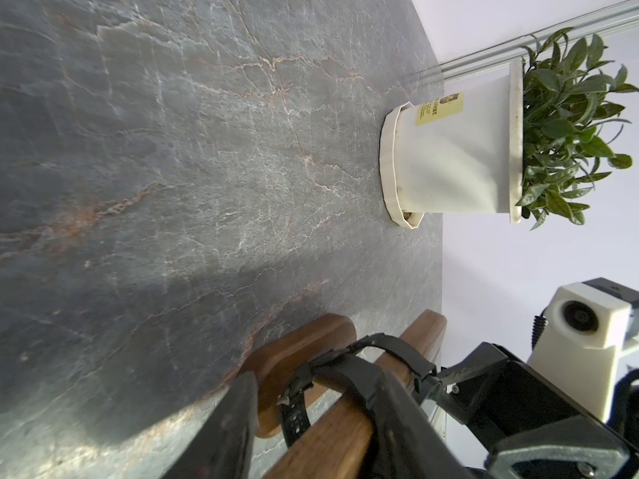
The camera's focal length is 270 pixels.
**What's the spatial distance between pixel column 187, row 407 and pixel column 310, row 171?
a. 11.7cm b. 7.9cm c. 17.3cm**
c.

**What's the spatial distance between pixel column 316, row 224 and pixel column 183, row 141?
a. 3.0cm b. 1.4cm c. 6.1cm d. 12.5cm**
d.

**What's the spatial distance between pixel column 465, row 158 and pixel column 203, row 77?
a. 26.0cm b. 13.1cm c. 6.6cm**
a.

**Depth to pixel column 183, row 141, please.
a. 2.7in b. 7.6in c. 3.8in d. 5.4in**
d.

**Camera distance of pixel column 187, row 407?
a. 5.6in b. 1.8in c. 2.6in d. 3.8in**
a.

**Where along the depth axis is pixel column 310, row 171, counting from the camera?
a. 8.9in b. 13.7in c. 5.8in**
a.

